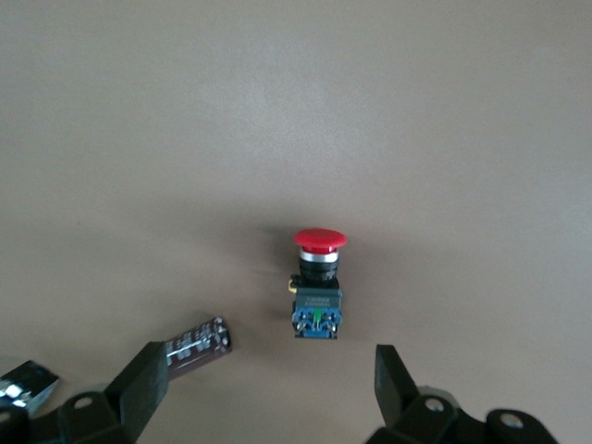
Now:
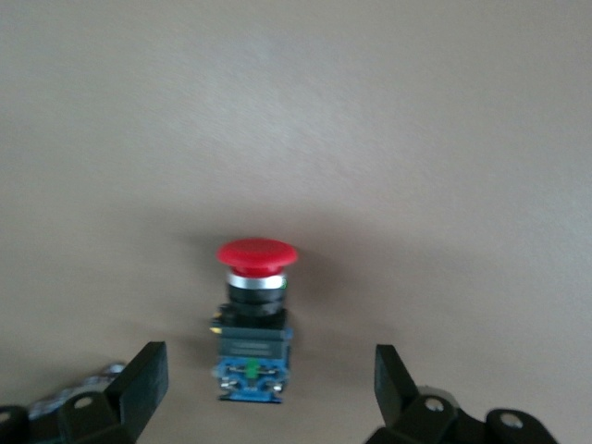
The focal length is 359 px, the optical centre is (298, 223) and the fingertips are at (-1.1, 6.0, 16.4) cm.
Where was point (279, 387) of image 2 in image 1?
[335, 328]
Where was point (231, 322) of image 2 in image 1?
[302, 284]
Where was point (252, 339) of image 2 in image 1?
[318, 295]
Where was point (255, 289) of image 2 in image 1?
[320, 261]
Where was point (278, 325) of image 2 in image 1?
[336, 286]
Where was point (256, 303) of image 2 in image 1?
[320, 271]
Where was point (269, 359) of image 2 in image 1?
[329, 309]
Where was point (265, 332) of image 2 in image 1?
[327, 290]
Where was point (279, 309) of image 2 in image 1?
[335, 276]
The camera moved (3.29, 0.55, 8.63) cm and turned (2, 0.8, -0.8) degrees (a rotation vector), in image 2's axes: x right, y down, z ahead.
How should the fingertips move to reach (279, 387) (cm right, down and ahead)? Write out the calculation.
Same point in image 1: (335, 328)
Lens distortion: small
With the camera's turn undone = (335, 328) rotated by (-2, -0.8, 0.8) degrees = (329, 342)
Parallax in x = 329 - 279 = 50 px
Pixels from centre = 329 - 298 = 31 px
Depth = (focal length * move right - pixels from centre * move ahead) / parallax = (359 * 3.29 - 31 * 8.63) / 50 = (1181.11 - 267.53) / 50 = 913.58 / 50 = 18.3 cm
Right of the camera = (x - centre x) * depth / focal length = (279 - 298) * 18.3 / 359 = -1.0 cm
Down from the camera = (y - centre y) * depth / focal length = (387 - 223) * 18.3 / 359 = 8.4 cm
Offset = (right, down, depth) - fingertips = (-1.0, 8.4, 18.3) - (-1.1, 6.0, 16.4) = (0.1, 2.4, 1.9) cm
If I closed now, would that point be between the fingertips? no
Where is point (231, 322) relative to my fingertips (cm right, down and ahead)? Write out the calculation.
Same point in image 1: (302, 284)
Lens distortion: small
With the camera's turn undone = (302, 284) rotated by (-2, -0.8, 0.8) degrees = (296, 297)
Parallax in x = 296 - 231 = 65 px
Pixels from centre = 296 - 298 = -2 px
Depth = (focal length * move right - pixels from centre * move ahead) / parallax = (359 * 3.29 - (-2) * 8.63) / 65 = (1181.11 - (-17.26)) / 65 = 1198.37 / 65 = 18.4 cm
Right of the camera = (x - centre x) * depth / focal length = (231 - 298) * 18.4 / 359 = -3.4 cm
Down from the camera = (y - centre y) * depth / focal length = (322 - 223) * 18.4 / 359 = 5.1 cm
Offset = (right, down, depth) - fingertips = (-3.4, 5.1, 18.4) - (-1.1, 6.0, 16.4) = (-2.3, -0.9, 2.0) cm
If I closed now, would that point be between the fingertips? no
